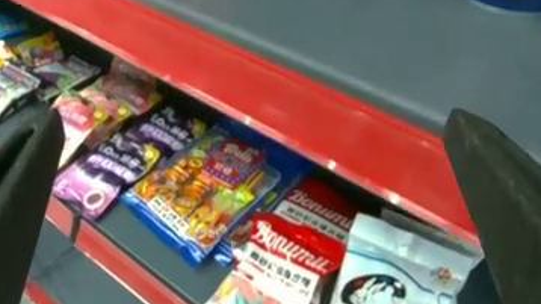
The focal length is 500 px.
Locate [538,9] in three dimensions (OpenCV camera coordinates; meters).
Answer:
(0.173, -0.093, 0.346)

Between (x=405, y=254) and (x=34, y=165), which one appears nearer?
(x=34, y=165)

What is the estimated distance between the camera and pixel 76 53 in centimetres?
101.7

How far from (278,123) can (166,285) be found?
1.402ft

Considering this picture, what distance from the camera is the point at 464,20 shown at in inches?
13.48

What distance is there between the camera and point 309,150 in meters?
0.290

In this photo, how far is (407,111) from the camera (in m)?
0.266

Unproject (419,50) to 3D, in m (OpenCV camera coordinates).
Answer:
(0.088, -0.060, 0.309)

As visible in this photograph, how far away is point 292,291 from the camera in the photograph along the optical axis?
0.614 metres

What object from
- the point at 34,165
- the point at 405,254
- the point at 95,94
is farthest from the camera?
the point at 95,94

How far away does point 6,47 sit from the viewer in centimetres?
96.8

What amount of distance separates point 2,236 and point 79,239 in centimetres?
68.0

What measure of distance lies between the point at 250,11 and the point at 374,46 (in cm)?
8.4

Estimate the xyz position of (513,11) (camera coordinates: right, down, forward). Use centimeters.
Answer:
(15.8, -9.3, 34.7)

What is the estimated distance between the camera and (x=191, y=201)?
705 millimetres

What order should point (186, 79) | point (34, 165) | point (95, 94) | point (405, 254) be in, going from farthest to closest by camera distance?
point (95, 94) > point (405, 254) > point (186, 79) > point (34, 165)

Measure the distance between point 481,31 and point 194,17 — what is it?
18.3cm

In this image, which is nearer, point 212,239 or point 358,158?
point 358,158

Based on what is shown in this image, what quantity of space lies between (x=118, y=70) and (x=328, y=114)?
0.760 metres

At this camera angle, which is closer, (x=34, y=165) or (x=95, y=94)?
(x=34, y=165)

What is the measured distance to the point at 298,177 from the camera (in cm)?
78.2

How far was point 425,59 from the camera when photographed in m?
0.302

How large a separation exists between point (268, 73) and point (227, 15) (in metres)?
0.058
